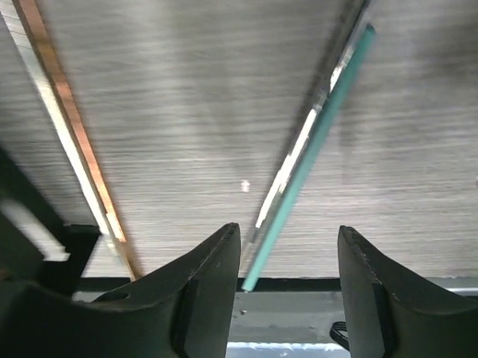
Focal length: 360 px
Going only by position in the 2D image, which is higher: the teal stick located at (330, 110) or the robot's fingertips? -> the teal stick located at (330, 110)
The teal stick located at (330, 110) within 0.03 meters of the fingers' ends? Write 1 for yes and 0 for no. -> 0
